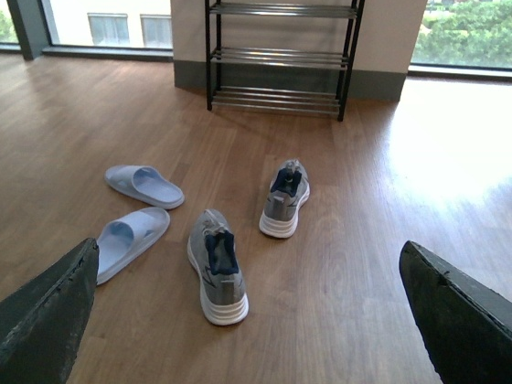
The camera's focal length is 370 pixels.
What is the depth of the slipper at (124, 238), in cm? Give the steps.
Real span ≈ 9.4 cm
Endpoints: (111, 222), (138, 255)
Span in pixels = √((138 - 111)² + (255 - 222)²) = 43 px
Depth = focal length × real span / span in pixels = 370 × 9.4 / 43 = 80.9 cm
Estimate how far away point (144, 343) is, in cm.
61.4
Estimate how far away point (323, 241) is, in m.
0.807
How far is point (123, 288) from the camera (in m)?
0.703
